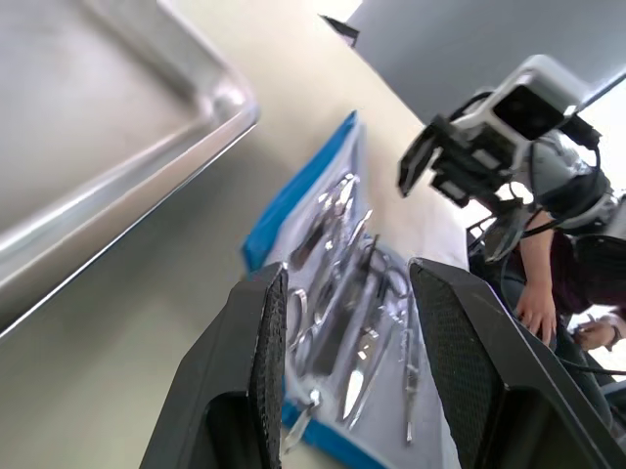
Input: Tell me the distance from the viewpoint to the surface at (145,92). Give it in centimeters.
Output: Maybe 22.9 centimeters.
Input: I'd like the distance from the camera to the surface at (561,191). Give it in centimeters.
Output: Roughly 31.3 centimeters.
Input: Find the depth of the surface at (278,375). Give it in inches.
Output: Depth: 3.0 inches.
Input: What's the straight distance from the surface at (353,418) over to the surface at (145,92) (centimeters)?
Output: That's roughly 21.6 centimeters.
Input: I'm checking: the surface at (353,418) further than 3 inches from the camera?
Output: Yes
